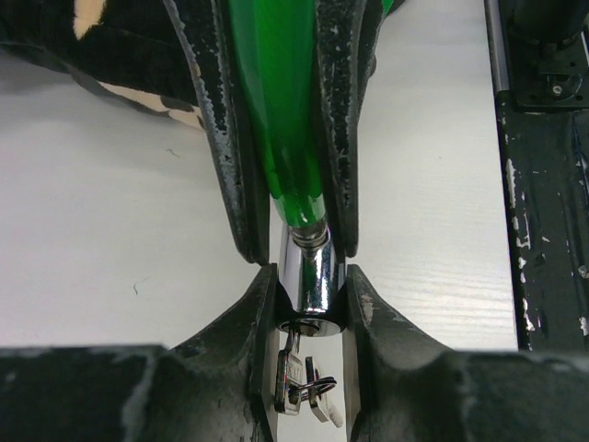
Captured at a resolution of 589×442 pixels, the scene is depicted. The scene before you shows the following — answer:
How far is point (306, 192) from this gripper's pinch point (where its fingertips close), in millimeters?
59

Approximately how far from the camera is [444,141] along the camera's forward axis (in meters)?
0.356

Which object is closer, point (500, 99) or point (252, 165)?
point (252, 165)

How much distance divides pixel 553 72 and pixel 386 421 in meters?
0.411

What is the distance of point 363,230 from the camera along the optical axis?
333mm

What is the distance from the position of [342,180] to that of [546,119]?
0.349m

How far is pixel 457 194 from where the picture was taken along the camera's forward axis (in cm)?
33.4

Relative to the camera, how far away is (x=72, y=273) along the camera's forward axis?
360 mm

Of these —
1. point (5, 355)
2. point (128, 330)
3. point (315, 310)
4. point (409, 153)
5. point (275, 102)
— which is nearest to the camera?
point (5, 355)

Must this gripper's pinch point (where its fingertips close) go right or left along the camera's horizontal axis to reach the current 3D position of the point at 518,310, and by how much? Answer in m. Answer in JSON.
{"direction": "right", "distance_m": 0.161}

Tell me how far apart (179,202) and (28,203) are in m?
0.154

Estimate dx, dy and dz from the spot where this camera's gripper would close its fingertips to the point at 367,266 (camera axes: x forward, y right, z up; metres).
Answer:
(0.171, 0.052, -0.018)

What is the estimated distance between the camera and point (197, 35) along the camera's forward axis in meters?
0.070

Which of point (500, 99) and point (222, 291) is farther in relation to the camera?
point (500, 99)

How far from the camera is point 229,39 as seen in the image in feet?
0.229

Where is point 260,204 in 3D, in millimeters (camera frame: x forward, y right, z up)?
(94, -8, 4)

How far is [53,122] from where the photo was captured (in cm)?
43.9

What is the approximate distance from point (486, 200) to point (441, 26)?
0.687 feet

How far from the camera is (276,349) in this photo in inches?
4.61

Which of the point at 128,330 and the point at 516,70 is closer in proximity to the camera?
the point at 128,330

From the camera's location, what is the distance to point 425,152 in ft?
1.166

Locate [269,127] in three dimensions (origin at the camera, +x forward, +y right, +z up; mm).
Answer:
(79, -5, 19)

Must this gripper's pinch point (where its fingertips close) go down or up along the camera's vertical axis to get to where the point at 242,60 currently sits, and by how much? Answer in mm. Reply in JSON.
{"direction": "up", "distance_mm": 47}

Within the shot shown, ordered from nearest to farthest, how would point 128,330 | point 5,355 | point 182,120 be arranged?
point 5,355 < point 128,330 < point 182,120

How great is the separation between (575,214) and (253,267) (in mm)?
268

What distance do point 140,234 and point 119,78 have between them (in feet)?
0.433

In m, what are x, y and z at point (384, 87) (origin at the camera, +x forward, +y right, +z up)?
(0.392, 0.090, 0.133)
